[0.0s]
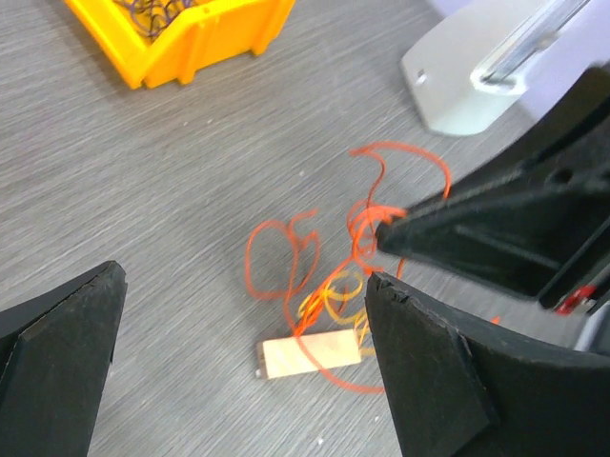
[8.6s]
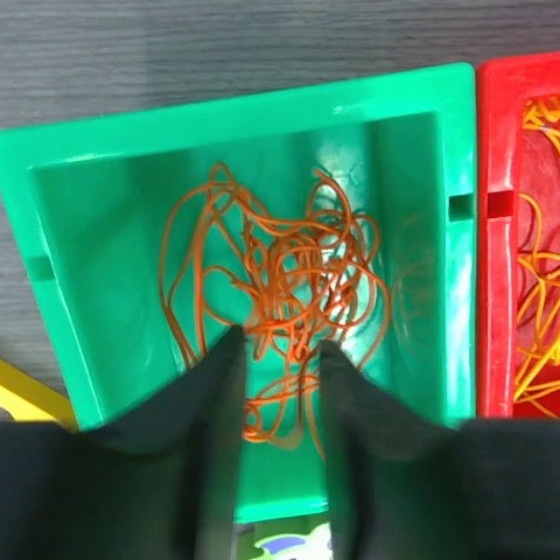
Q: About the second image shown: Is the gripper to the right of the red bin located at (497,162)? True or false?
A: false
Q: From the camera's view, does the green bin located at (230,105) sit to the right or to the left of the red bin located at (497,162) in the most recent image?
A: left
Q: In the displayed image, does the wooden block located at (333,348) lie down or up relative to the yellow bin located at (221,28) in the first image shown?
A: down
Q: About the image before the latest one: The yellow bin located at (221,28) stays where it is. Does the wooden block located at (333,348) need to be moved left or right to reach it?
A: left
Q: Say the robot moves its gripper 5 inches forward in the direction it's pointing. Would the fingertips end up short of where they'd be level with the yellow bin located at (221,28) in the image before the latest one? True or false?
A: true
